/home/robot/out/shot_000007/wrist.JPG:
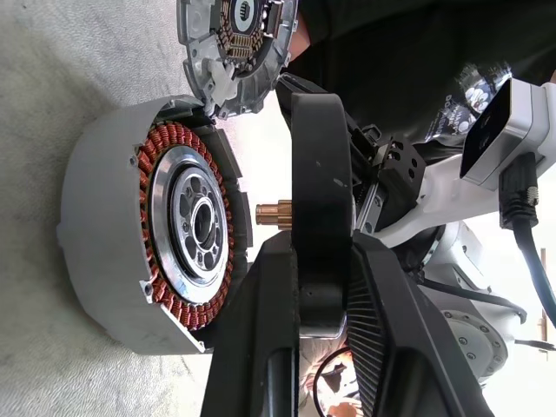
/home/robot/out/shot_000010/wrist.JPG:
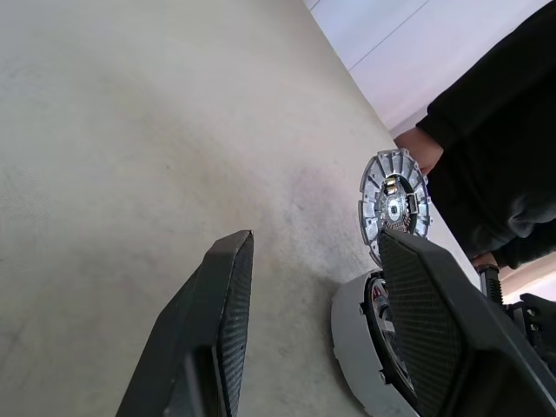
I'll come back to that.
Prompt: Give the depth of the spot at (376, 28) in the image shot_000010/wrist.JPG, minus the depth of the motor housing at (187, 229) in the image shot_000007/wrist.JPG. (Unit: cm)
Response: 88.7 centimeters

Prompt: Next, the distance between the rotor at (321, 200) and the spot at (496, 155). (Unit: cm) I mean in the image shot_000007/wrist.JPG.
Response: approx. 11.3 centimeters

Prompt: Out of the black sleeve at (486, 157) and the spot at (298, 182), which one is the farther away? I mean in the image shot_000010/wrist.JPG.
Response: the black sleeve at (486, 157)

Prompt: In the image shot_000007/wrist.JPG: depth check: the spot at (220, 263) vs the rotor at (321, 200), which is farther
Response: the spot at (220, 263)

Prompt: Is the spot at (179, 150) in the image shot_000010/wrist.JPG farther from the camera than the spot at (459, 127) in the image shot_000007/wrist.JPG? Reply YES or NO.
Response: NO

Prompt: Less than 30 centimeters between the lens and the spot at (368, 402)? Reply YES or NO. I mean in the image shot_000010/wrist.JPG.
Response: YES

